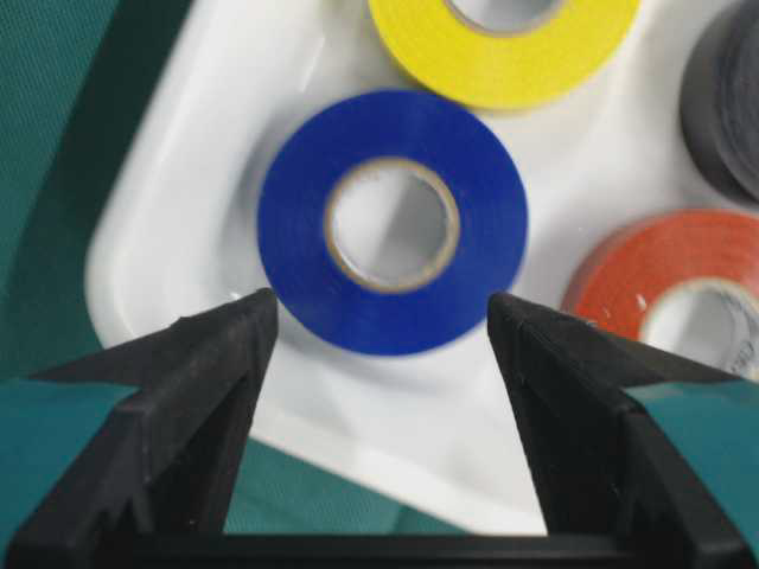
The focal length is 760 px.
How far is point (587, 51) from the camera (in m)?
0.200
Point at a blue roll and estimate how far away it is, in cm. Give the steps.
Pixel: (422, 129)
Edge pixels: (297, 318), (486, 128)
Span in pixels = sqrt((486 - 297)**2 + (318 - 128)**2) = 268 px
Physical span ~ 7.4 cm
Depth = focal length * physical span / span in pixels = 760 * 7.4 / 268 = 21.0 cm
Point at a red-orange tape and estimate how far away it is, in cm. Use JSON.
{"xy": [662, 251], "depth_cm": 20.3}
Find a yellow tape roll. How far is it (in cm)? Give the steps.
Pixel: (478, 68)
Edge pixels: (393, 54), (610, 54)
Span in pixels = 610 - 393 = 217 px
Physical span ~ 5.8 cm
Depth = focal length * physical span / span in pixels = 760 * 5.8 / 217 = 20.3 cm
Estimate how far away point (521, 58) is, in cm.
20.1
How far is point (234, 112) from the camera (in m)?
0.205
